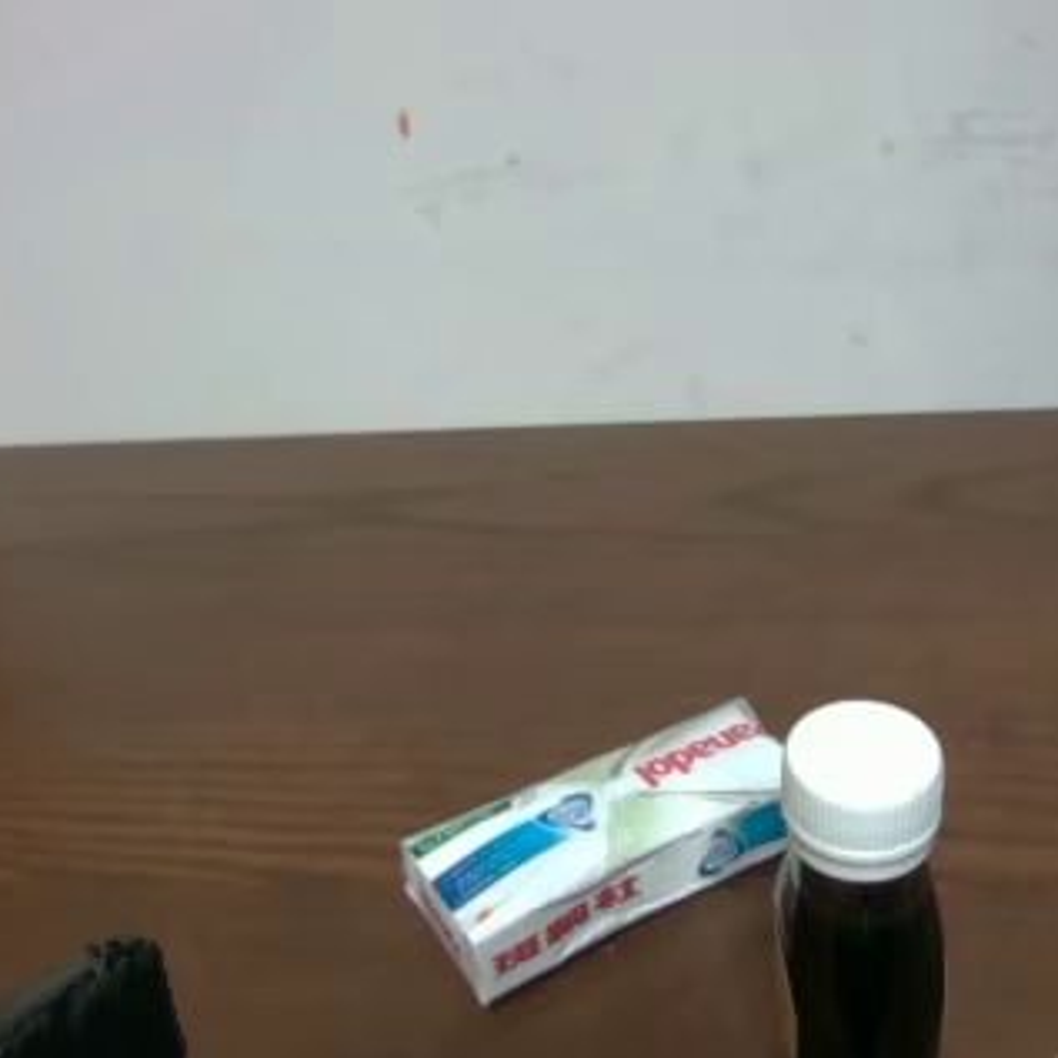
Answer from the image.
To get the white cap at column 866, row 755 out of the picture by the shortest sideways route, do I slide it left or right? Right.
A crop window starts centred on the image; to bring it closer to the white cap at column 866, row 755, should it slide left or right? Right.
